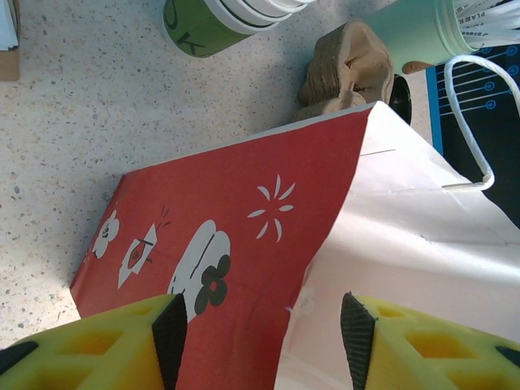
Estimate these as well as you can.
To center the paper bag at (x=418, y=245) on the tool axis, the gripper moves 10.5 centimeters to the right and 5.7 centimeters down.
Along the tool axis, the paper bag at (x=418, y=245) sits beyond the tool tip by 11.1 centimeters.
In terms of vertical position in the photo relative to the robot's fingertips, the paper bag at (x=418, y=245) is further up.
